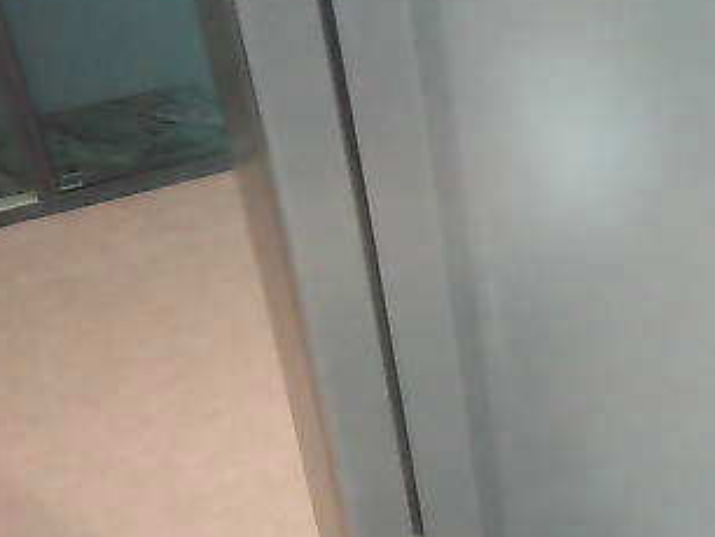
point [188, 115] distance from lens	280.2 cm
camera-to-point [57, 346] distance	222.7 cm
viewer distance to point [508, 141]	37.4 cm
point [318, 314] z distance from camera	36.0 cm
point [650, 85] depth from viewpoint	38.5 cm
